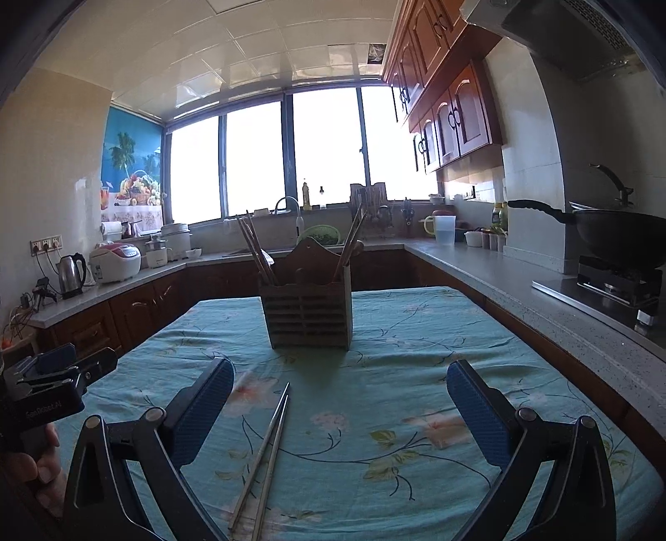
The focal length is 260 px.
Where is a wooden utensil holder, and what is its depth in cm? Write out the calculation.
Location: (304, 314)
Edges: (266, 324), (351, 306)
Span in pixels = sqrt((351 - 266)^2 + (324 - 306)^2) = 87 px
Physical span: about 14.3 cm
Distance = focal length * physical span / span in pixels = 260 * 14.3 / 87 = 42.7 cm
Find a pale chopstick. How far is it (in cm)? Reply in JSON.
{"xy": [283, 399], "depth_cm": 28.0}
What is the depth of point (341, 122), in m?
2.07
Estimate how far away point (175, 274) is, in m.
1.39
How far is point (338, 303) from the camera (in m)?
0.38
